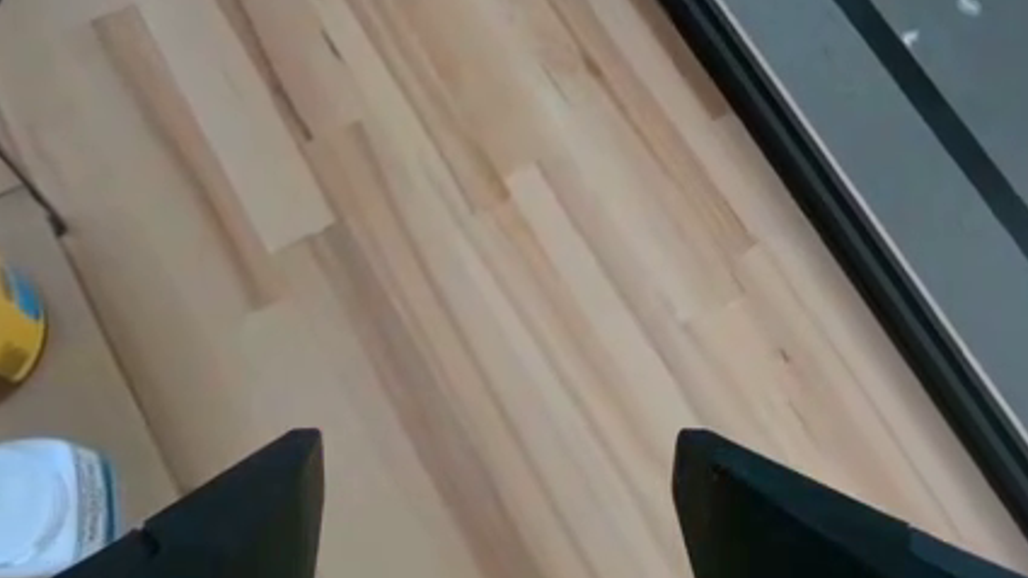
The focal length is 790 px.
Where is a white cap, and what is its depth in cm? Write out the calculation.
Location: (1, 492)
Edges: (0, 446), (0, 576)
Size in pixels = 576 - 446 = 130 px
Physical size ≈ 4.4 cm
Depth = focal length · physical size / size in pixels = 790 · 4.4 / 130 = 26.7 cm
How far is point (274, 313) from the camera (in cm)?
42.4
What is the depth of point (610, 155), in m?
0.473
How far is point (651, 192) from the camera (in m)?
0.470
